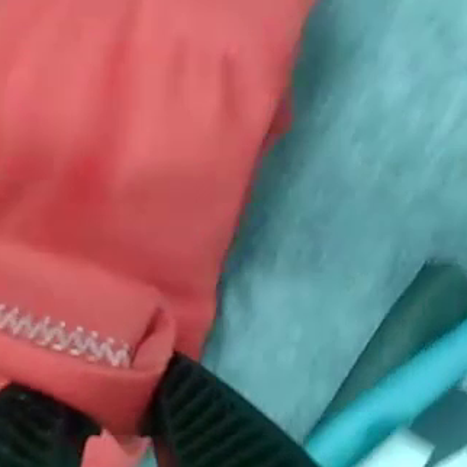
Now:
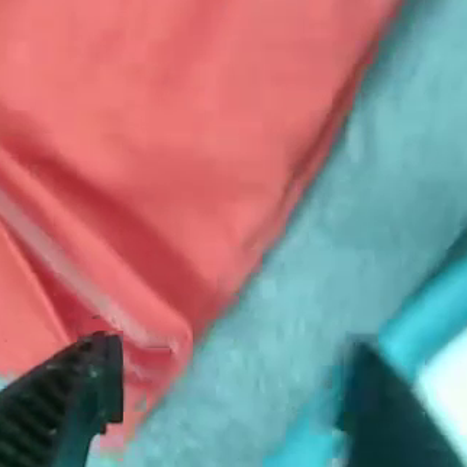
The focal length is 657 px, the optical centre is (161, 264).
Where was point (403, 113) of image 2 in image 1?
[277, 277]
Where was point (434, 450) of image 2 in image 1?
on the gripper
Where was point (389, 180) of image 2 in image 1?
[273, 335]
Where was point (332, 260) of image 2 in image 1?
hidden
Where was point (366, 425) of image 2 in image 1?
on the gripper
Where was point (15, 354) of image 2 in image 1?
out of view
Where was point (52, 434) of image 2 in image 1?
on the gripper
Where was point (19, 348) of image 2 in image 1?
out of view
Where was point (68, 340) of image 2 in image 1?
out of view
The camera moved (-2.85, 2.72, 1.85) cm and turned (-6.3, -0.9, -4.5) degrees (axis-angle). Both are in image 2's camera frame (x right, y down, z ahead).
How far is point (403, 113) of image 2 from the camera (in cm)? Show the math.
Same point in image 1: (277, 277)
Lens distortion: small
Corrected for the turn = (277, 277) rotated by (6.3, 0.9, 4.5) degrees = (290, 214)
Disparity in x = 290 - 403 = -113 px
Pixels from centre = 290 - 161 = 129 px
Depth = (focal length * move right - pixels from centre * move ahead) / disparity = (657 * (-2.85) - 129 * 1.85) / (-113) = (-1872.45 - 238.65) / (-113) = -2111.1 / (-113) = 18.7 cm
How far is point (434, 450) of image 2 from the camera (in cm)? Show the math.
Same point in image 1: it moves with the camera, so can't triangulate
Estimated depth ≈ 9.9 cm
